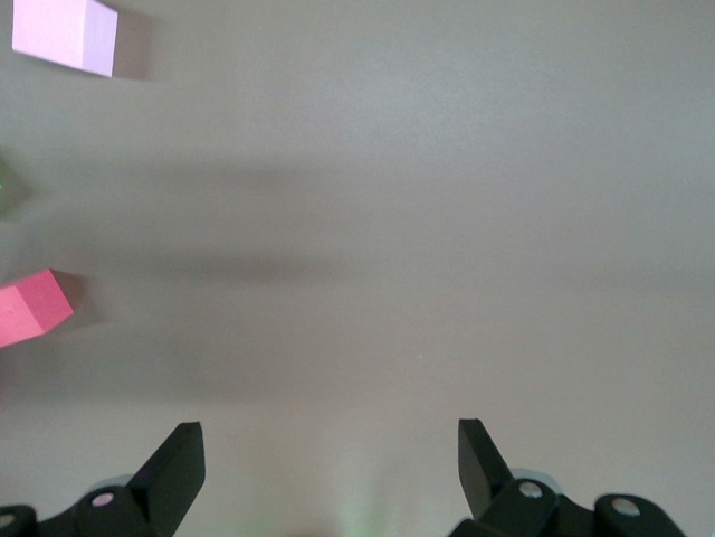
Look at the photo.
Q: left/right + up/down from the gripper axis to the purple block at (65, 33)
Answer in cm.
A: 25.3 centimeters left; 24.6 centimeters up
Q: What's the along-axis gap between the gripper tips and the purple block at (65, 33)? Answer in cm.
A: 25.6 centimeters
